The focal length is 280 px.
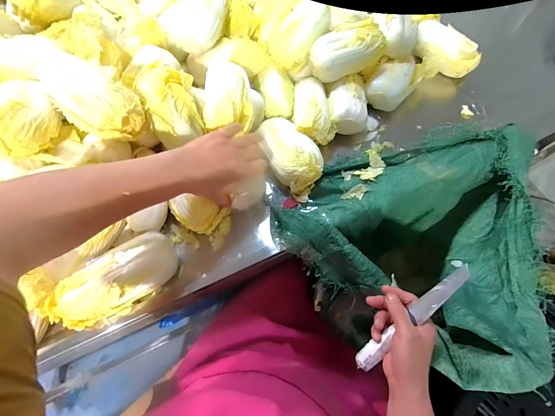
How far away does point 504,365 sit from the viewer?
38.3 centimetres

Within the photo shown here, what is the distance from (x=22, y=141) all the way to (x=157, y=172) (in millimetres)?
187

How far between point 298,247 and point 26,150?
38.7cm

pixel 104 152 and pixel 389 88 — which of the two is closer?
pixel 104 152

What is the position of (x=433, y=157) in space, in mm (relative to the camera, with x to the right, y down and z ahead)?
(274, -89, 489)

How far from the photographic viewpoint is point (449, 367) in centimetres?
43.4

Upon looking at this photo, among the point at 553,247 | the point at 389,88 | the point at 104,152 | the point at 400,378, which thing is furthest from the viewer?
the point at 553,247

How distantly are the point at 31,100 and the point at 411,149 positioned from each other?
0.577 meters

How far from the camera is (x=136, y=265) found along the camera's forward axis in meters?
0.376

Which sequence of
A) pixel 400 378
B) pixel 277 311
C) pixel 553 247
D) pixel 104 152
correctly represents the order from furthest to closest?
1. pixel 553 247
2. pixel 277 311
3. pixel 104 152
4. pixel 400 378

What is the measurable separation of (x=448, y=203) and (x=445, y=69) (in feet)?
0.914

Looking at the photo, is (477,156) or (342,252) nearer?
(342,252)

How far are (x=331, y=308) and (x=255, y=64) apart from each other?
1.516 feet

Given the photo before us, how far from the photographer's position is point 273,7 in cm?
50.9

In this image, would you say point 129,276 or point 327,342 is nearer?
point 129,276

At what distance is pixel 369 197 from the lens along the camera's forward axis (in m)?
0.462

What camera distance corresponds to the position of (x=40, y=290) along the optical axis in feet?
1.107

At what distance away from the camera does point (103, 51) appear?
0.414m

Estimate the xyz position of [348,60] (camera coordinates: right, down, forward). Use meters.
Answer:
(0.121, -0.250, 0.473)

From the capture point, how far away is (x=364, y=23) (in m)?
0.470

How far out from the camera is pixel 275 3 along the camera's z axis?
50.7 cm

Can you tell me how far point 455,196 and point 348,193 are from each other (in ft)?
0.693

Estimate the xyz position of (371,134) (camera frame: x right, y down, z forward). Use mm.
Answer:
(181, -140, 534)
